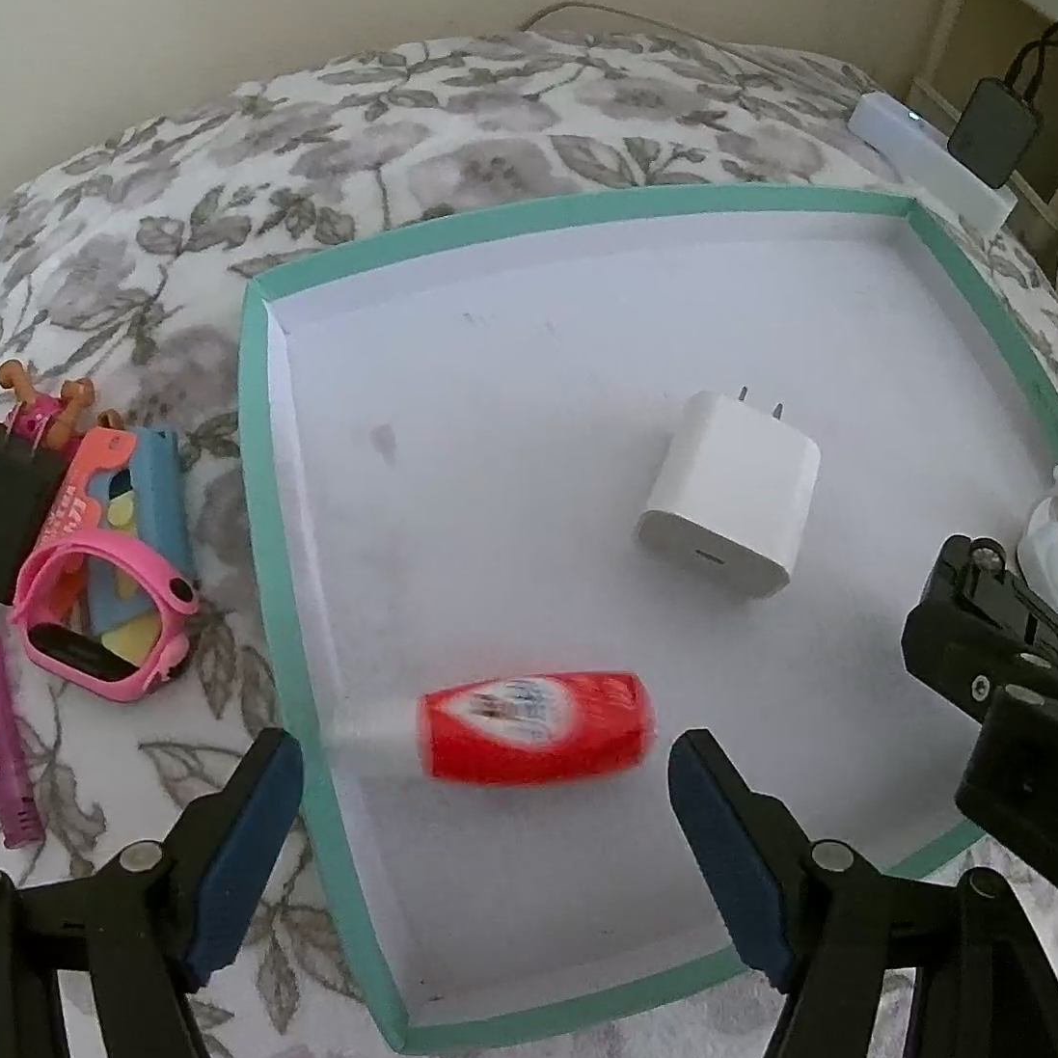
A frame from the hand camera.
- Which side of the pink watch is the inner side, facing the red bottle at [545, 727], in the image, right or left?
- Right.
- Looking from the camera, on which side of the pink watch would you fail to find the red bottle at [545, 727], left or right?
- Left.
